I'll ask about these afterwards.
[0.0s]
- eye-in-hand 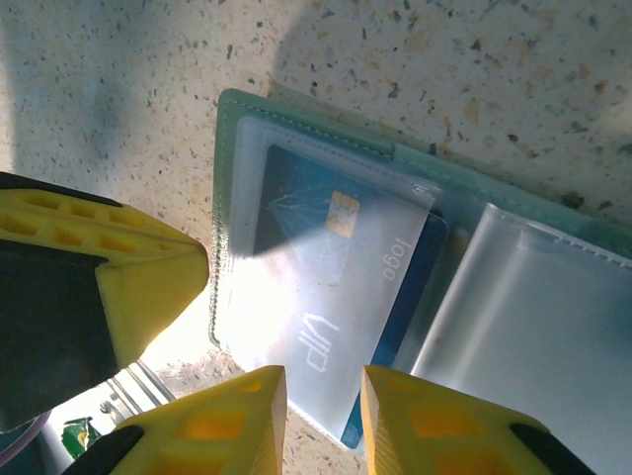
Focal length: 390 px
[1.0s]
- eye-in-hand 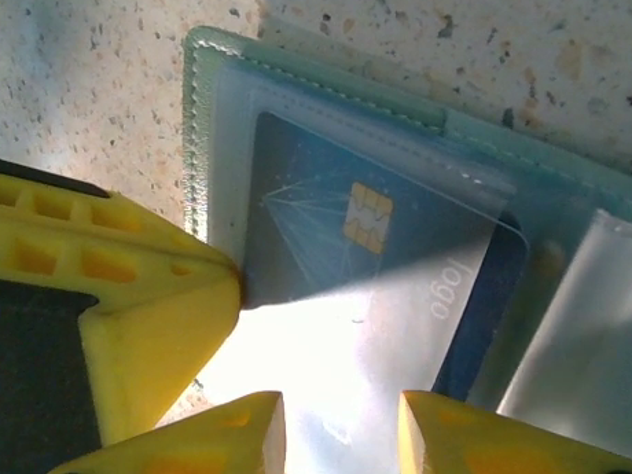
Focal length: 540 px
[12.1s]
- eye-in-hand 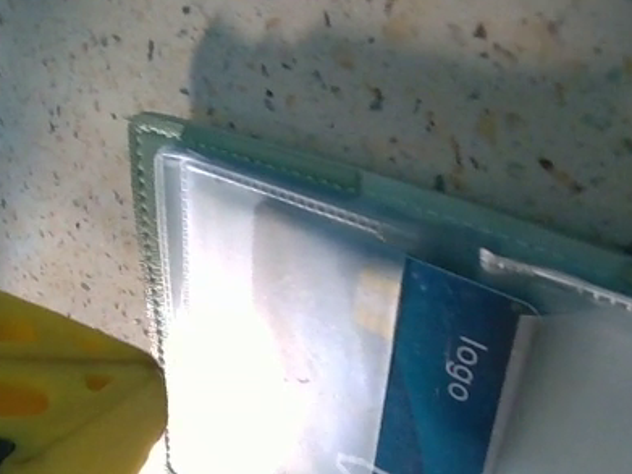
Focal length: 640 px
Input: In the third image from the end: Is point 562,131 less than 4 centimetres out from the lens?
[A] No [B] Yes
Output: [A]
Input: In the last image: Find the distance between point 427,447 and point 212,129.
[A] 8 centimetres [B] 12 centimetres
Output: [A]
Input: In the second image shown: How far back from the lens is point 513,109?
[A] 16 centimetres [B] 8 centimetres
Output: [B]
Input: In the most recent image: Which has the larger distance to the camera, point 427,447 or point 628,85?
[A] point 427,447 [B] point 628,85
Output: [A]
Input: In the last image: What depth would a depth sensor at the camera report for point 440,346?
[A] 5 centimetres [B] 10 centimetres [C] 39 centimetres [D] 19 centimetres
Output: [B]
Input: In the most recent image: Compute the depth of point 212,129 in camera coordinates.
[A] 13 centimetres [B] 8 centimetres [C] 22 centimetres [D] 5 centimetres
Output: [A]
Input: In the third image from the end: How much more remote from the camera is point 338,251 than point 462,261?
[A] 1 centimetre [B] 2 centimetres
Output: [B]
